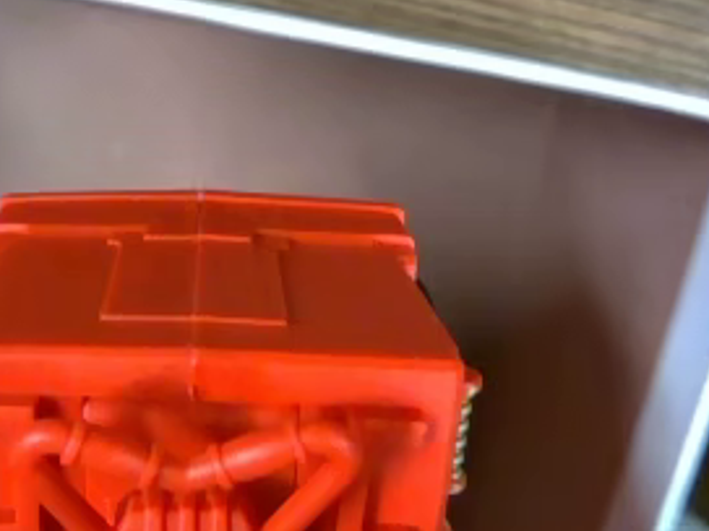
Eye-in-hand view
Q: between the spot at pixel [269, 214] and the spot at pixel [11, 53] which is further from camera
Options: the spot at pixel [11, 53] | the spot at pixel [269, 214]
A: the spot at pixel [11, 53]
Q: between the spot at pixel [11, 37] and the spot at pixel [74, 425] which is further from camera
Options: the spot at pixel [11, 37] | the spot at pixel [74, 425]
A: the spot at pixel [11, 37]
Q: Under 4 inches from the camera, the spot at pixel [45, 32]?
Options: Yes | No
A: No
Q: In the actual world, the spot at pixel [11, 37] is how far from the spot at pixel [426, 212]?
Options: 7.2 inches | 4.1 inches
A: 4.1 inches
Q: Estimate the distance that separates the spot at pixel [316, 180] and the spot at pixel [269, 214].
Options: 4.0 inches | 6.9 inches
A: 4.0 inches
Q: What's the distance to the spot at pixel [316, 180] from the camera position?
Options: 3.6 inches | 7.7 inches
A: 7.7 inches
